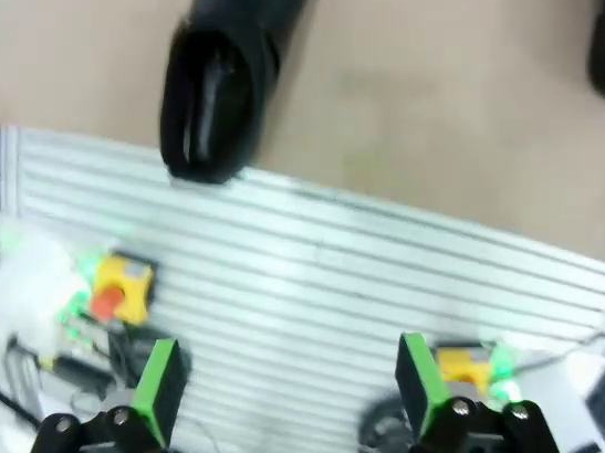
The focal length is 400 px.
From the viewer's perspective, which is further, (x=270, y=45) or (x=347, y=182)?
(x=347, y=182)

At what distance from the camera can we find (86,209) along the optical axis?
532 millimetres

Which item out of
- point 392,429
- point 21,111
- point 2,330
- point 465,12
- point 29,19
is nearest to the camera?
point 465,12

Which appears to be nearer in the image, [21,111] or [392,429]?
[21,111]

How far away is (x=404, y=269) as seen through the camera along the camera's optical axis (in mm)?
513

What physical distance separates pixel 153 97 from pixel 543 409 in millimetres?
614

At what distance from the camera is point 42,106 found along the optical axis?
13.52 inches

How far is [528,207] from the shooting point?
334mm

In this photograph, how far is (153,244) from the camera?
53.9 centimetres

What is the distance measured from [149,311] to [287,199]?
282 mm

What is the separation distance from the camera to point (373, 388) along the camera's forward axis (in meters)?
0.59

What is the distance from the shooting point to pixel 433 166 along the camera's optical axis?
331 millimetres

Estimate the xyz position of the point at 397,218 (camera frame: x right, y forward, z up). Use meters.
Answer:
(0.118, 0.491, 0.010)

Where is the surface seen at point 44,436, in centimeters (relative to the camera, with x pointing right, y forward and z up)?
(-6.5, 7.8, -5.4)

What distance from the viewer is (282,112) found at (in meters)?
0.33

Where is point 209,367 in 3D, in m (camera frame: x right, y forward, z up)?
(-0.147, 0.604, -0.225)

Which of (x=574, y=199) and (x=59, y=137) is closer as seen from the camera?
(x=574, y=199)

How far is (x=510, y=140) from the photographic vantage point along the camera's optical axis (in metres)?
0.32

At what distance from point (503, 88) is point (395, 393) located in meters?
0.48

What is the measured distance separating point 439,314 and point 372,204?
0.612ft

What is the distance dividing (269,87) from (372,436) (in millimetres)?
554

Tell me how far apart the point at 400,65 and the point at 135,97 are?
0.771 ft

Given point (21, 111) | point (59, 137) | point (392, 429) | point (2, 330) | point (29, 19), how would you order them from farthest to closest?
point (392, 429), point (59, 137), point (2, 330), point (21, 111), point (29, 19)
